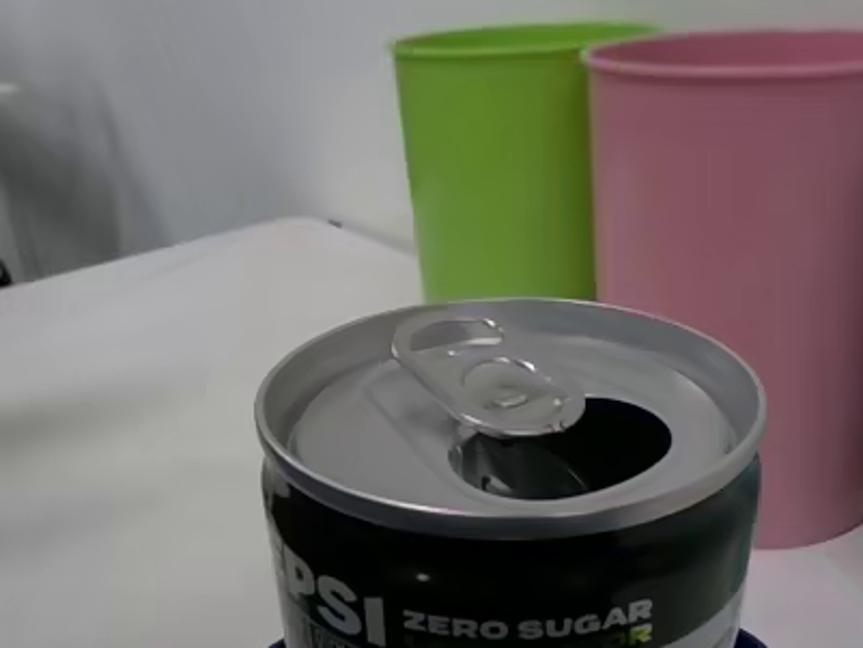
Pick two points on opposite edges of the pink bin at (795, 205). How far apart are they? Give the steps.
Real size ≈ 26.5 cm
Opposite edges: (773, 31), (773, 545)
Size in pixels = 545 − 31 = 514 px
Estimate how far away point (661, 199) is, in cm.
35.2
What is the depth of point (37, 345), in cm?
69.3
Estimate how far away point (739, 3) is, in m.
0.478
